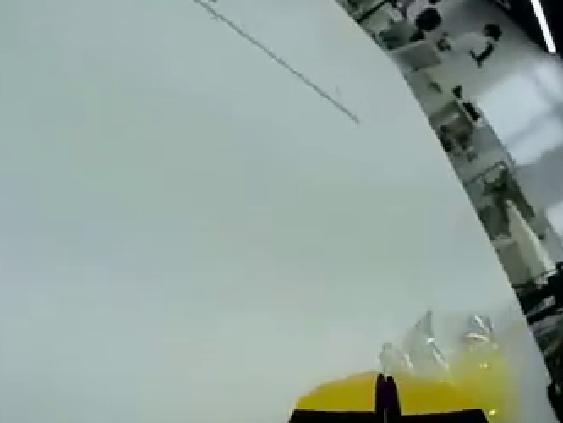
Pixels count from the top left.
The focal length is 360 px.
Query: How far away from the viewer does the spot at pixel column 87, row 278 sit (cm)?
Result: 11.8 centimeters
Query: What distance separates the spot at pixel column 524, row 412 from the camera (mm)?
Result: 315 millimeters
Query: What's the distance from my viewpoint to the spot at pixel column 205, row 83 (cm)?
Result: 23.3 centimeters
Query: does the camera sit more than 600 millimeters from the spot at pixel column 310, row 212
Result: no
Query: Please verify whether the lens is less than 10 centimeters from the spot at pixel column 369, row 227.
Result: no
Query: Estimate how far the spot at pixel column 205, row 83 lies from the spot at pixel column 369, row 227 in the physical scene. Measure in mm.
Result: 176 millimeters
